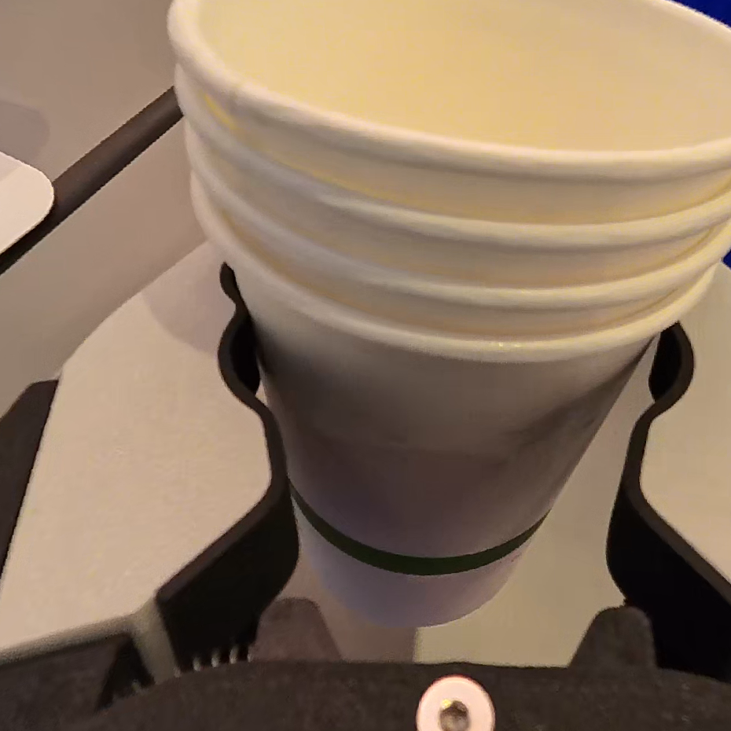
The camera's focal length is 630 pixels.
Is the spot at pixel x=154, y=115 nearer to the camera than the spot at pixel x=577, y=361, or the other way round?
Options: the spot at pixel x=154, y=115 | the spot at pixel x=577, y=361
the spot at pixel x=577, y=361
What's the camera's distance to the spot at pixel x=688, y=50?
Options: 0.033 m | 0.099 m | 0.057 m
0.099 m
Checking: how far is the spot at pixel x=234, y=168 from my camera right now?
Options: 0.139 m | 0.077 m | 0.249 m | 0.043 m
0.077 m
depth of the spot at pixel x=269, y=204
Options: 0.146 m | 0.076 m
0.076 m
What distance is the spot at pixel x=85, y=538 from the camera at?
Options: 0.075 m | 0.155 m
0.075 m
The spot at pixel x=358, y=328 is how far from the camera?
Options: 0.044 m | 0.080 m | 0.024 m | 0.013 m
0.080 m
